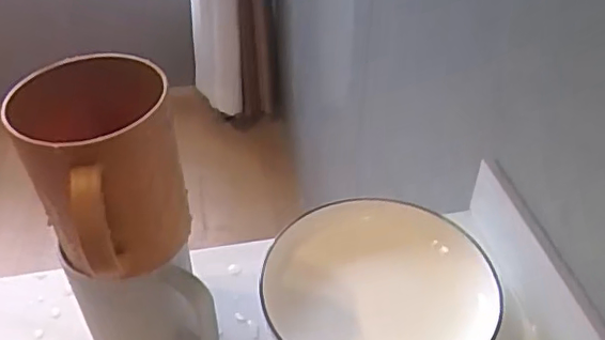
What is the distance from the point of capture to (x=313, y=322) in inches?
17.35

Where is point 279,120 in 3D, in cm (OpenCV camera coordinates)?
(-7.6, -16.4, 200.2)

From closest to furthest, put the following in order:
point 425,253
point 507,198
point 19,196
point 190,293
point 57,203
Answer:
point 57,203
point 190,293
point 425,253
point 507,198
point 19,196

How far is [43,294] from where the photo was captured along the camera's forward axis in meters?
0.472

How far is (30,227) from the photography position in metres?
1.799

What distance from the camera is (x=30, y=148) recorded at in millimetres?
299

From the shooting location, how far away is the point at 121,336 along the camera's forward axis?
0.415m

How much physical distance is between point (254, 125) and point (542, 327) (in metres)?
1.592

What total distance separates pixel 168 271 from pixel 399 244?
0.182m

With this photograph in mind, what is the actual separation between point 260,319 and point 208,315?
0.071 metres

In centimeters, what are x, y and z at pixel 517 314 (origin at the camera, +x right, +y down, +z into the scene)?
(16.7, 11.2, 47.3)

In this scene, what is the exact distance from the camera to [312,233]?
500 mm

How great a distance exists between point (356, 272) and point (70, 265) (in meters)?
0.208

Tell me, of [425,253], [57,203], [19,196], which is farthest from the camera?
[19,196]

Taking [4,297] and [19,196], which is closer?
[4,297]

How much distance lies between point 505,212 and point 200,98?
148.2cm

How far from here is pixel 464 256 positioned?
43.7cm

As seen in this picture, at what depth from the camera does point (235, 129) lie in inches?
77.22

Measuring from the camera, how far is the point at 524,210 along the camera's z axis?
493 mm

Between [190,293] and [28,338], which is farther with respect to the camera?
[28,338]

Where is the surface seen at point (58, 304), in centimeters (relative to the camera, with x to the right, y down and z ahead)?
(-18.9, 10.4, 46.8)

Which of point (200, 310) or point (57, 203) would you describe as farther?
point (200, 310)

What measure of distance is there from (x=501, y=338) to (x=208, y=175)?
61.79 inches
